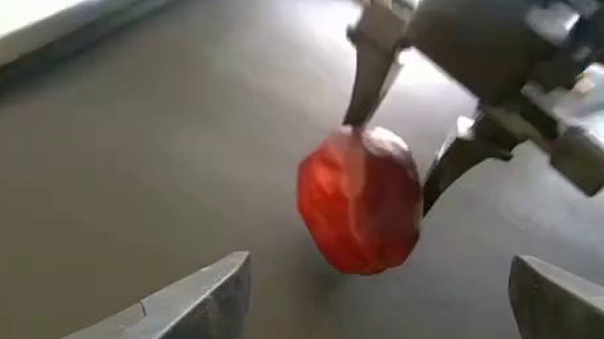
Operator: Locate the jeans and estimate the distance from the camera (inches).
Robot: Not in this picture.
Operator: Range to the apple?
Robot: Approx. 8.2 inches.
